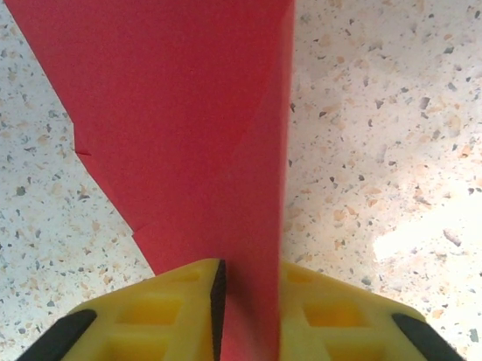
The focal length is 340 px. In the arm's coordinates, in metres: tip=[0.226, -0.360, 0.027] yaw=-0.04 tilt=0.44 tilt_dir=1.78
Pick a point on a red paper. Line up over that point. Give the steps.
Red paper: pixel (160, 41)
Spot straight below the gripper: (243, 275)
Offset right in the image: about -0.028 m
Offset up in the image: about 0.068 m
Image right, in the arm's axes = (cos(yaw), sin(yaw)) = (cos(-0.04), sin(-0.04)) = (0.999, -0.040)
Image up, in the arm's axes = (-sin(yaw), cos(yaw)) = (0.040, 0.999)
Move = offset right * image right + offset up * image up = -0.028 * (0.999, -0.040) + 0.068 * (0.040, 0.999) = (-0.025, 0.069) m
New position = tip + move = (0.226, -0.360) + (-0.025, 0.069) = (0.201, -0.291) m
Distance to move = sqrt((-0.025)^2 + 0.069^2) = 0.073 m
Lined up before the move (within 0.02 m)? 0.073 >= 0.02, so no
